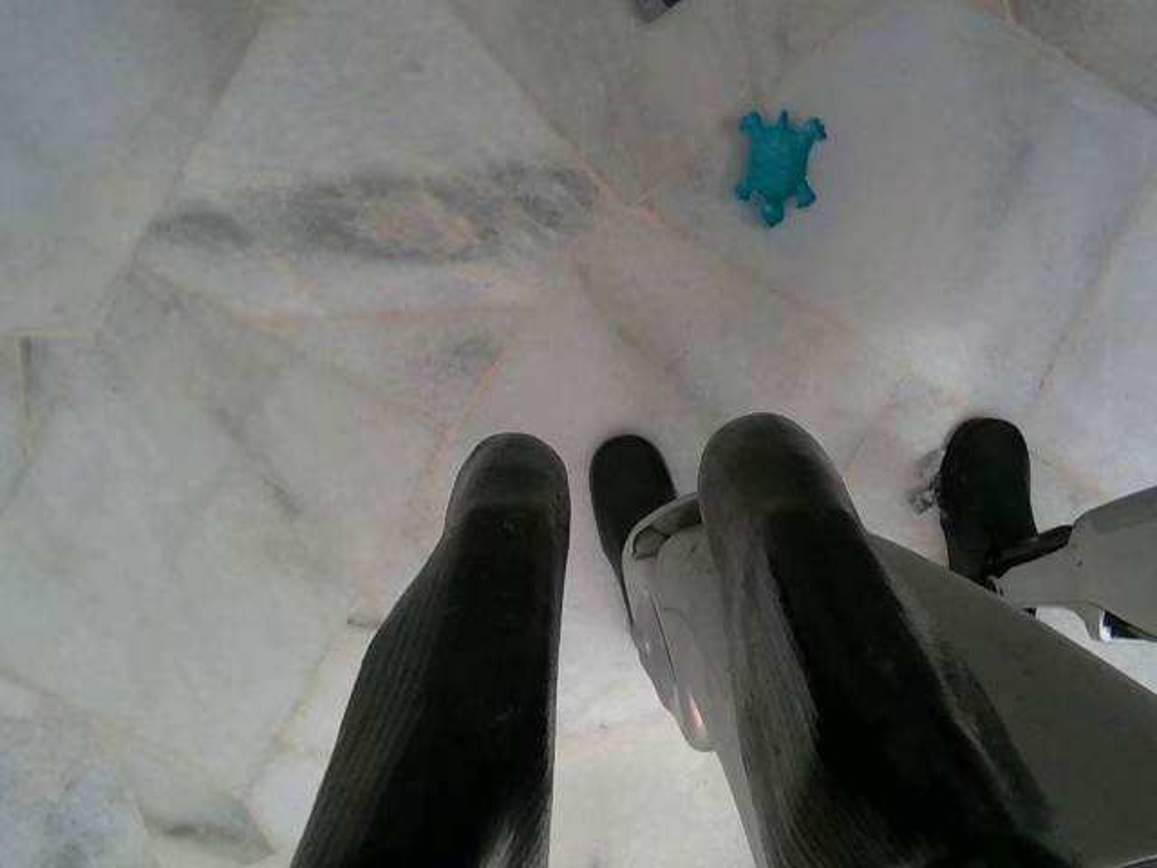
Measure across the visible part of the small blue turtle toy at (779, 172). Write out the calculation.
Real size ≈ 8.6 cm
Edges: (777, 223), (783, 113)
Size in the image = √((783 − 777)² + (223 − 113)²) = 110 px
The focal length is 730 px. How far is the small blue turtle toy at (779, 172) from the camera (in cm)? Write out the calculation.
Distance = focal length × real size ÷ size in the image = 730 × 8.6 ÷ 110 = 57.1 cm
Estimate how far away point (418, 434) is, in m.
0.622
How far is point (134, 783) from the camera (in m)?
0.646
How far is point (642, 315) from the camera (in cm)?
61.1
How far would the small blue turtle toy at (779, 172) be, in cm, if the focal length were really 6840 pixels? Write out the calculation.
Distance = focal length × real size ÷ size in the image = 6840 × 8.6 ÷ 110 = 534.8 cm
